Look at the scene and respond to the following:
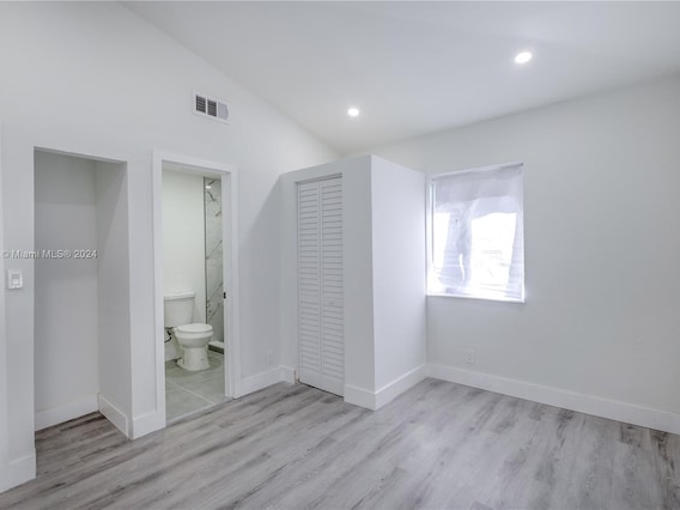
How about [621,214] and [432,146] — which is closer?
[621,214]

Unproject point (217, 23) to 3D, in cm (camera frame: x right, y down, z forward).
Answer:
(-90, -170, 260)

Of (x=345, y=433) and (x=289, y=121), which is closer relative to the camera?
(x=345, y=433)

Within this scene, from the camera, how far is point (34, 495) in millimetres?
1957

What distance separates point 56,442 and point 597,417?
4.10 metres

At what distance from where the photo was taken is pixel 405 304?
349 cm

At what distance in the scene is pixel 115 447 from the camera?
2459 millimetres

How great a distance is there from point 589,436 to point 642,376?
62 centimetres

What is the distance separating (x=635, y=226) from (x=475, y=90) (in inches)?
62.8

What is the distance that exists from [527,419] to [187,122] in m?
3.63

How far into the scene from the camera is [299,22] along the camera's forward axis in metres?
2.48

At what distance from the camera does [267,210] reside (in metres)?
3.61

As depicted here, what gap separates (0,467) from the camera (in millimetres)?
1976

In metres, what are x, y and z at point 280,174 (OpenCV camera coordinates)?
(-0.63, -0.85, 3.73)

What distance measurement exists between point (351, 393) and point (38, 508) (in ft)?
7.06

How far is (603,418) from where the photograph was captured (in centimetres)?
289

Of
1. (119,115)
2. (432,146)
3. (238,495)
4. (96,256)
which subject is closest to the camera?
(238,495)

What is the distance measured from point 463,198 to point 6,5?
368cm

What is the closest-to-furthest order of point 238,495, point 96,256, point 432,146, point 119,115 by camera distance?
point 238,495
point 119,115
point 96,256
point 432,146

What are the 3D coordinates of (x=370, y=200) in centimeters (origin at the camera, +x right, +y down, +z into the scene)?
(25, -46, 304)

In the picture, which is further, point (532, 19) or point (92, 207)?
point (92, 207)

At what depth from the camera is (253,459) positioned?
7.62ft

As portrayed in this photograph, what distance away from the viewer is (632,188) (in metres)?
2.78
